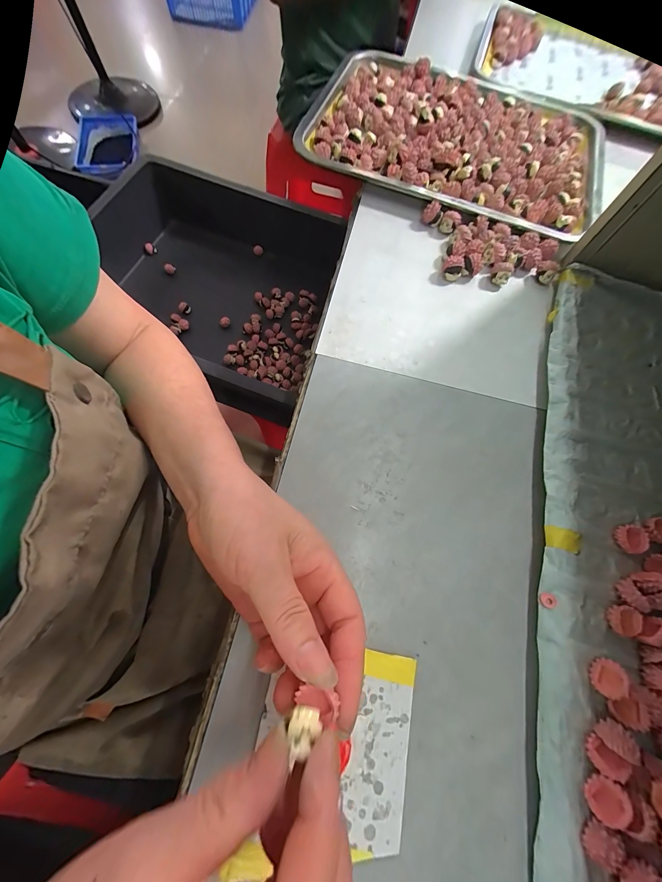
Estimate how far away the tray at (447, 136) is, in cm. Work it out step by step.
Opposite edges: (306, 112), (601, 205)
Actual size ≈ 39.8 cm
Size in pixels = √((601 − 306)² + (205 − 112)²) = 309 px
Focal length ≈ 310 px
Distance from the camera = focal length × actual size / size in pixels = 310 × 39.8 / 309 = 39.9 cm
